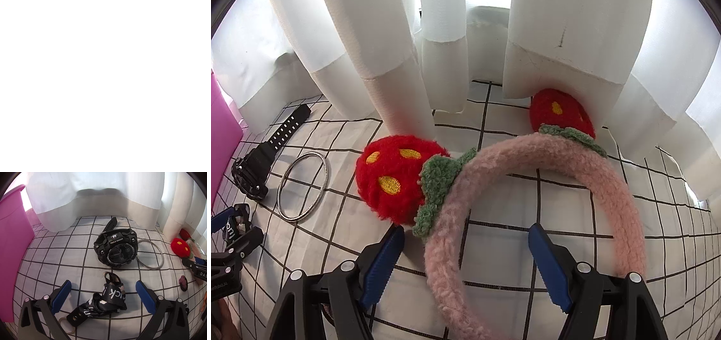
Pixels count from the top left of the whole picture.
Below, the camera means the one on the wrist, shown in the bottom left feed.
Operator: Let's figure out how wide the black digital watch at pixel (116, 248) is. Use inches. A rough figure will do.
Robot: I'd say 3 inches.
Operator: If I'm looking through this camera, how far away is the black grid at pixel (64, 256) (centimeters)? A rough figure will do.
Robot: The black grid at pixel (64, 256) sits about 14 centimeters away.
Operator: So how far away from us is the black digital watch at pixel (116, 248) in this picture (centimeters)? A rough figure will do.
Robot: Looks like 10 centimeters.
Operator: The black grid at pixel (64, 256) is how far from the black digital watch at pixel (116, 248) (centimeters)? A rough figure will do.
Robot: 10 centimeters or so.
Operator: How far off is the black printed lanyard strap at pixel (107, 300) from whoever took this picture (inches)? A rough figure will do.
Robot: Roughly 3 inches.
